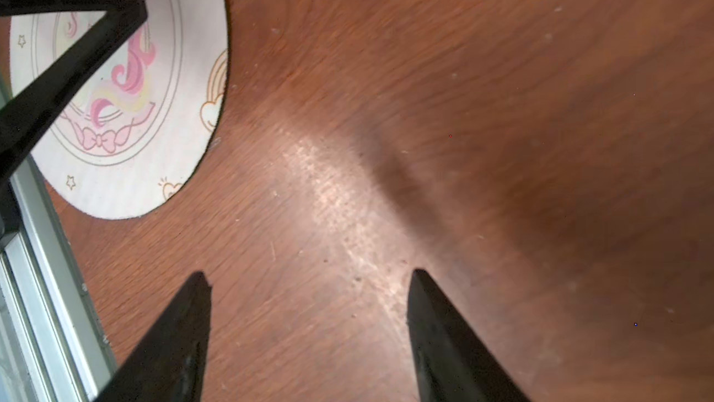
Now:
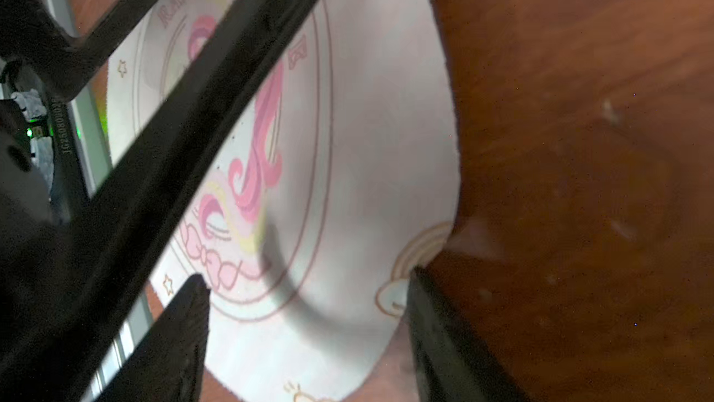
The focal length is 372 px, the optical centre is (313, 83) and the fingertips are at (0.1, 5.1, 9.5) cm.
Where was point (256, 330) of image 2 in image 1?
[141, 157]
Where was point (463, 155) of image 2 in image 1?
[227, 14]
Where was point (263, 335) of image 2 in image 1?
[145, 158]
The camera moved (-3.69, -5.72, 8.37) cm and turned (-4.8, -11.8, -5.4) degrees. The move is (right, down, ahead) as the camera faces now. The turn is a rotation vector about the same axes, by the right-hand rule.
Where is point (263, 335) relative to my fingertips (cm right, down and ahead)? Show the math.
Match in image 1: (145, 158)
Lens distortion: small
With the camera's turn undone = (145, 158) rotated by (4.8, 11.8, 5.4) degrees = (227, 111)
Parallax in y = 111 - 335 = -224 px
Pixels from centre = 111 - 83 = 28 px
Depth = (focal length * move down - pixels from centre * move ahead) / parallax = (372 * (-5.72) - 28 * 8.37) / (-224) = (-2127.84 - 234.36) / (-224) = -2362.2 / (-224) = 10.5 cm
Right of the camera: about -1.4 cm
Down from the camera: about 6.6 cm
From the fingertips = (right, down, depth) - fingertips = (-1.4, 6.6, 10.5) - (0.1, 5.1, 9.5) = (-1.5, 1.5, 1.0) cm
If I closed now, would that point be between the fingertips? no
